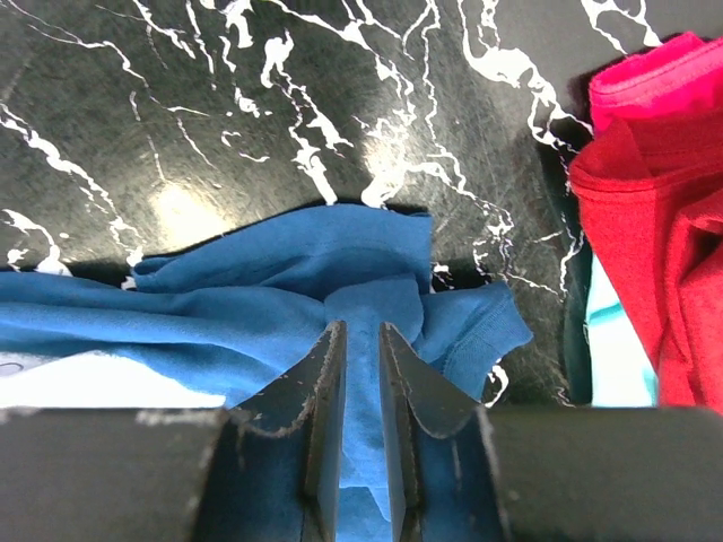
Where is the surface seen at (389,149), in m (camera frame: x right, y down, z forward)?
(0.011, -0.062, 0.216)

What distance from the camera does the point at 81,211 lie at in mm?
215

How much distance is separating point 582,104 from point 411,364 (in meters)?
0.180

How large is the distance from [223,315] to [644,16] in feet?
0.783

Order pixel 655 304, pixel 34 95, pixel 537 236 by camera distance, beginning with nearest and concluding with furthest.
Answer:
pixel 34 95
pixel 655 304
pixel 537 236

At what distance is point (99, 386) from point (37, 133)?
12.1 centimetres

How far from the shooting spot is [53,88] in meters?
0.191

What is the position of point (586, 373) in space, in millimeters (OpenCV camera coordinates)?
(148, 65, 295)

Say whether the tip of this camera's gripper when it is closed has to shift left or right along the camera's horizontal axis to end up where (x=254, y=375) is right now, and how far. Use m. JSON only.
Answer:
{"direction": "left", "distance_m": 0.052}

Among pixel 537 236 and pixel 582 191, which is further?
pixel 537 236

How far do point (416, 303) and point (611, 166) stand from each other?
10.5 centimetres

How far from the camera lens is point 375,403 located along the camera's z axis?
0.213m

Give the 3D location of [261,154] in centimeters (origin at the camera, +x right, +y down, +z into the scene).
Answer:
(-5.0, -5.8, 21.1)

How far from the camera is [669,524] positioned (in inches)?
1.13

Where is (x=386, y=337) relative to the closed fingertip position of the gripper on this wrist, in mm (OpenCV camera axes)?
(8, -2, -22)

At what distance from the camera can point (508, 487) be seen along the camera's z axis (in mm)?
30

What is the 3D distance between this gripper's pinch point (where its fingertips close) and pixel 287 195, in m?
0.101

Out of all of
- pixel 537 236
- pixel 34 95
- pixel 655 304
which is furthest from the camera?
pixel 537 236

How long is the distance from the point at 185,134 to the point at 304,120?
55 millimetres

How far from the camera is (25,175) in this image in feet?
0.673

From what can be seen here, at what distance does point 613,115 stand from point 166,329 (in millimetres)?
229

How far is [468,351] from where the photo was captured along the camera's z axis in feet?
0.770

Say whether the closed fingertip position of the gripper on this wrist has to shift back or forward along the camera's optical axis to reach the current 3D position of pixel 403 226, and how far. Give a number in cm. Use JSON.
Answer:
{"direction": "forward", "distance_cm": 7.8}

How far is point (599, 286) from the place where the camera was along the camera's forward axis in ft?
0.809

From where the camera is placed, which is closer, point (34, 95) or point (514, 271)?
point (34, 95)

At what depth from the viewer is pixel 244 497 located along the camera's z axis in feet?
0.132

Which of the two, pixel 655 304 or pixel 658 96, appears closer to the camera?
pixel 658 96
